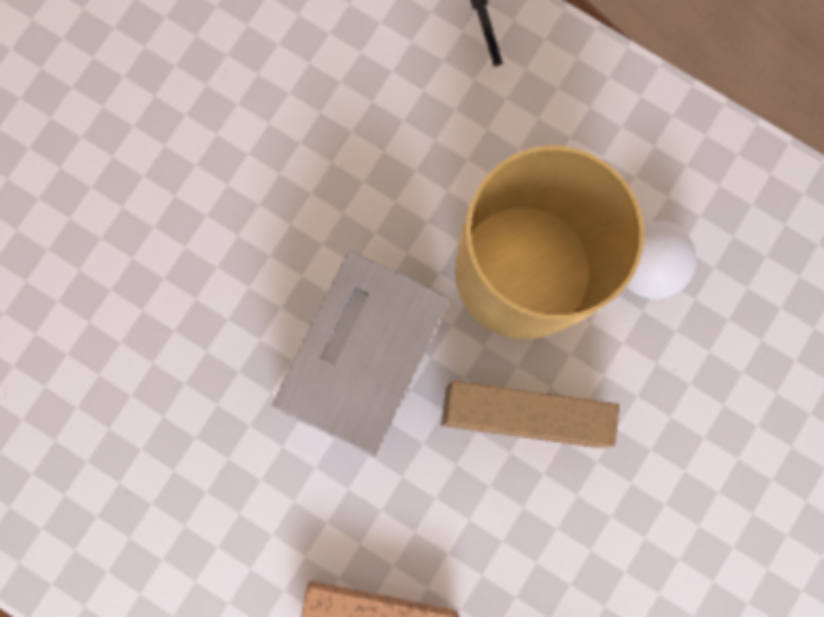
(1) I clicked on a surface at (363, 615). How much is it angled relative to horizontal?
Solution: 0°
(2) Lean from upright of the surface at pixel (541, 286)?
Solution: 90°
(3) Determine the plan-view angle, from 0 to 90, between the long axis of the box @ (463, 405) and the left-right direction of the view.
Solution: 8°
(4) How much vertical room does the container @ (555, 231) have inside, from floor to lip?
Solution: 8.8 centimeters
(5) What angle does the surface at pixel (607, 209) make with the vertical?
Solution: 1°
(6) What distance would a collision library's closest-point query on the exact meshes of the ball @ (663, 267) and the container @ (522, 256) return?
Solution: 0.8 centimeters
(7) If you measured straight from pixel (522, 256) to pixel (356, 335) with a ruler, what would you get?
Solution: 11.4 centimeters
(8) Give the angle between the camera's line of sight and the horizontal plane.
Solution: 80°
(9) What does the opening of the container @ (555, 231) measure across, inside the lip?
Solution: 7.4 centimeters
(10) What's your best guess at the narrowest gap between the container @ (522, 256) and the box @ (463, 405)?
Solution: 2.8 centimeters
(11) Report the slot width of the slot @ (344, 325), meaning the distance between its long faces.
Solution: 0.7 centimeters
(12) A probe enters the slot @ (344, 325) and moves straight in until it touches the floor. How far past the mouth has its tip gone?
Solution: 0.6 centimeters
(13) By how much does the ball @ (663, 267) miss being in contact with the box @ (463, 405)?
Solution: 5.9 centimeters
